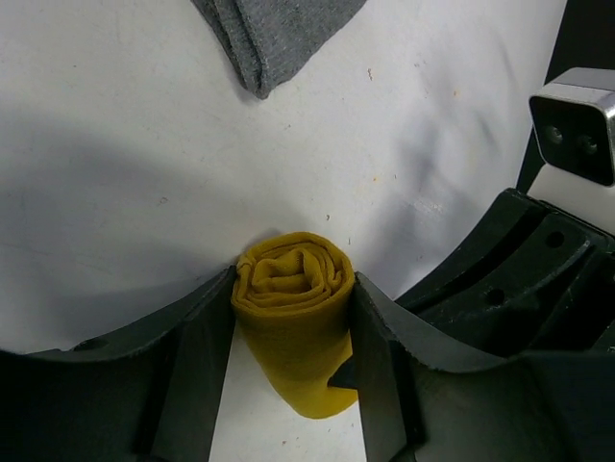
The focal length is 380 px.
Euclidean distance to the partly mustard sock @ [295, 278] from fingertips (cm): 0.4
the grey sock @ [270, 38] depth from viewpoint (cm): 12.2
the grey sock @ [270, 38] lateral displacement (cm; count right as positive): -0.6
